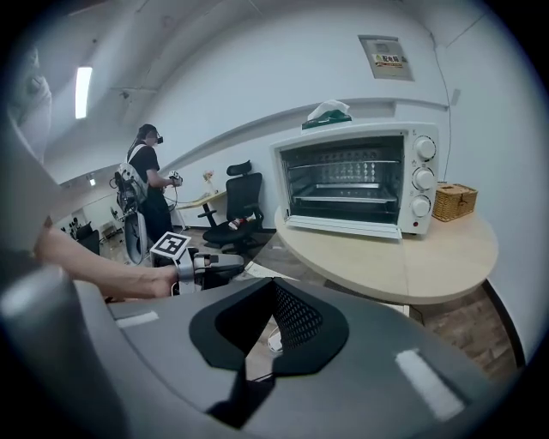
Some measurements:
Find the depth of the spot at [304, 117].
[A] 248 mm
[B] 117 mm
[C] 1118 mm
[D] 527 mm
[C]
Can you tell how far the spot at [226, 147] is from the camera?
[A] 1538 mm
[B] 837 mm
[A]
Which object, the spot at [203, 165] or the spot at [360, 114], has more distance to the camera?
[A] the spot at [360, 114]
[B] the spot at [203, 165]
[B]
What's the z-distance of the spot at [381, 165] from the camera?
[A] 131 mm
[B] 250 mm
[C] 477 mm
[B]
Guess how far the spot at [265, 225] is from the lens.
[A] 1833 mm
[B] 3936 mm
[A]
depth from camera for the spot at [330, 268]
[A] 930 mm
[B] 1851 mm
[C] 235 mm
[D] 467 mm
[C]
Determine the distance from the spot at [265, 225] to the spot at [381, 165].
[A] 2977 mm
[B] 916 mm
[C] 1651 mm
[D] 508 mm
[C]
The spot at [304, 117] is how far from the spot at [203, 165]?
[A] 1121 mm
[B] 800 mm
[C] 1569 mm
[C]
